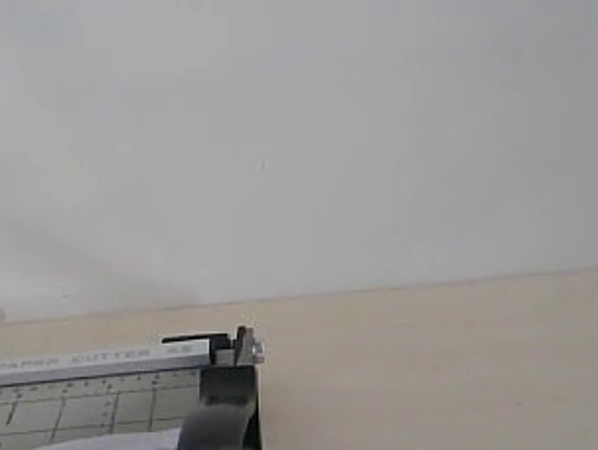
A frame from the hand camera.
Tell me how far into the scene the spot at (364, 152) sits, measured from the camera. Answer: 661 mm
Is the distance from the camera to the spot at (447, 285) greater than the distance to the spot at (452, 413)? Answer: yep
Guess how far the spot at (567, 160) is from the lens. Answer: 667 mm
